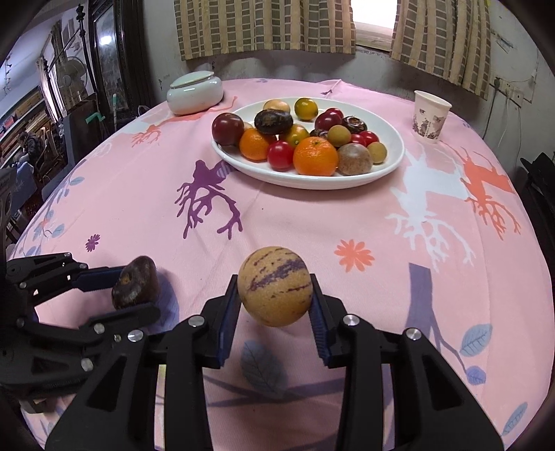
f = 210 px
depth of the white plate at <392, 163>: 201 millimetres
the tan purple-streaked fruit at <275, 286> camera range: 92 millimetres
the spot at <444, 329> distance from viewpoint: 111 millimetres
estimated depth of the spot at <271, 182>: 203 millimetres
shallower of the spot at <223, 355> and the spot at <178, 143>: the spot at <223, 355>
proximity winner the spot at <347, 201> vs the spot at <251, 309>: the spot at <251, 309>
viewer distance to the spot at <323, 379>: 109 millimetres
